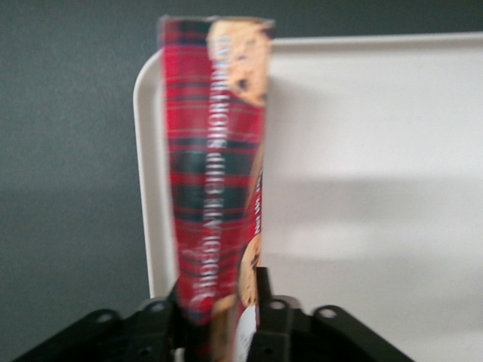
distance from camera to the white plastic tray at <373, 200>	198 mm
